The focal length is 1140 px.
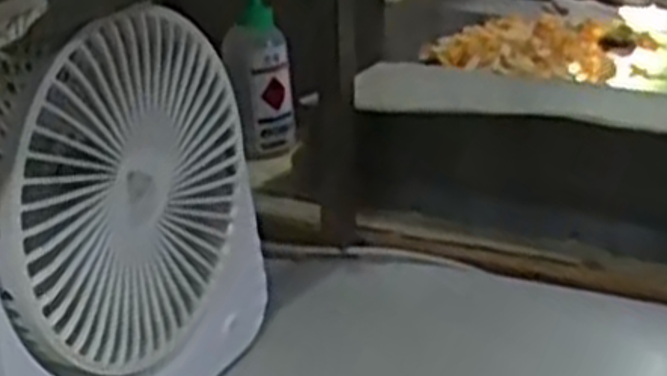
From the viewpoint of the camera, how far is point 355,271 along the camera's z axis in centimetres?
72.3

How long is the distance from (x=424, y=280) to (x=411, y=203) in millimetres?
137

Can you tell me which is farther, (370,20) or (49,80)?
(370,20)

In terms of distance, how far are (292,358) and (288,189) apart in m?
0.279

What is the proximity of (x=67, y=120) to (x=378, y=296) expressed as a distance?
0.894ft

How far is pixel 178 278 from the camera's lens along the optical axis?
0.560 metres

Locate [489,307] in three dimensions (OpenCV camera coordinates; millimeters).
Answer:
(91, 70, 667)

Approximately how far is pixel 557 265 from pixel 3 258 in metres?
0.394

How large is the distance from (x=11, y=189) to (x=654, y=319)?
372 millimetres

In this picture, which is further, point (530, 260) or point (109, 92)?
point (530, 260)

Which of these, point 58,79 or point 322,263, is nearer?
point 58,79

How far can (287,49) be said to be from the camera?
90.8 cm

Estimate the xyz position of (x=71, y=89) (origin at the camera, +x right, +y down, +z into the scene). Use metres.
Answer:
(-0.109, -0.041, 0.477)

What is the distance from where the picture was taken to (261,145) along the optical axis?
3.096ft

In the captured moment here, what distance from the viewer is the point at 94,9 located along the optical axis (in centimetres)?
45.4

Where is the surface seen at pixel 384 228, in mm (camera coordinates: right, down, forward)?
(35, 28, 791)

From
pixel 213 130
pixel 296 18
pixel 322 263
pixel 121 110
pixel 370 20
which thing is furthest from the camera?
pixel 370 20

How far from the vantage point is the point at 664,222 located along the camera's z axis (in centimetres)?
73.8

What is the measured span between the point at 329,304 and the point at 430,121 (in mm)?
188

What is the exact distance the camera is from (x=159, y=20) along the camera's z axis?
52.3 centimetres

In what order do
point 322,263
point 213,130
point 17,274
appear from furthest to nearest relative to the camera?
1. point 322,263
2. point 213,130
3. point 17,274

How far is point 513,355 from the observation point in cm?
60.3

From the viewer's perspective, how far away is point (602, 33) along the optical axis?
1284 millimetres
